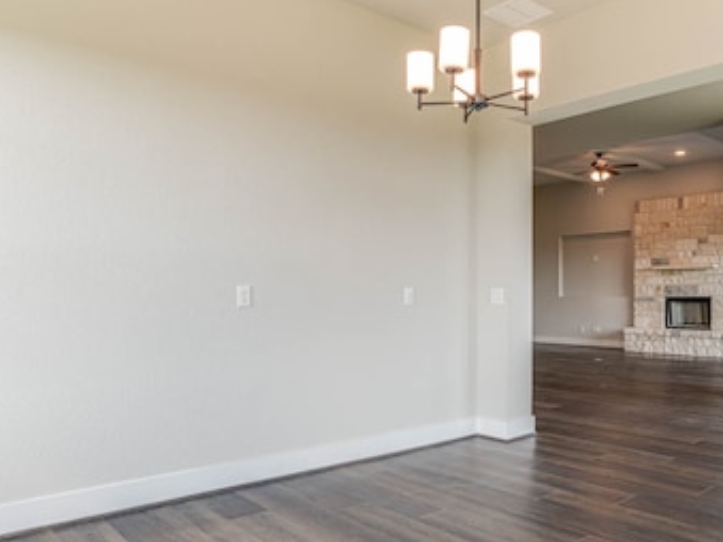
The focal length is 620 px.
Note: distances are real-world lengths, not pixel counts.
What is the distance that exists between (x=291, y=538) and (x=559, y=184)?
11.0m

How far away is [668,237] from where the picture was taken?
10441mm

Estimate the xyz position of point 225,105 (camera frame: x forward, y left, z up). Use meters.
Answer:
(3.69, 0.74, 0.93)

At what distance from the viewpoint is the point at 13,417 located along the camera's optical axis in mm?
3059

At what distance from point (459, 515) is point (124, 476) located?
5.64ft

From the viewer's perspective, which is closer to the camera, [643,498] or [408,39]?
[643,498]

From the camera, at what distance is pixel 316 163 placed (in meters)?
4.02

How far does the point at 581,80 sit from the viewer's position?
4.05 metres

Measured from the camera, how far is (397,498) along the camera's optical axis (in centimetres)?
334

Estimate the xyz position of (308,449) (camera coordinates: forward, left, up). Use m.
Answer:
(3.92, 0.31, -1.12)

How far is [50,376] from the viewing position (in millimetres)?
3147

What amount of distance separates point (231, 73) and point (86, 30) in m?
0.74

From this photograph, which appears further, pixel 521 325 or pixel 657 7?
pixel 521 325

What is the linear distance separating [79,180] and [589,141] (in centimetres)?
656

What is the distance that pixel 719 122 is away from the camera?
21.8 feet

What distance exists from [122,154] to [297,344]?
1420mm

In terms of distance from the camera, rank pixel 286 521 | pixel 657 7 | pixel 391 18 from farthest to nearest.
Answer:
pixel 391 18
pixel 657 7
pixel 286 521

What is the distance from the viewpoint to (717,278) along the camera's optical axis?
980 cm

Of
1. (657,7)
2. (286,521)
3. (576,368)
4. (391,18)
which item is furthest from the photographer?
(576,368)

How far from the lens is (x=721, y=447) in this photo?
13.4 ft

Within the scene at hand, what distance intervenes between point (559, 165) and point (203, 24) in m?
8.13

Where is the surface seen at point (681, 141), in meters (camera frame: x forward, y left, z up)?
(8.68, -4.74, 1.90)

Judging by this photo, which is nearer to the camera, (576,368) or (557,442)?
(557,442)
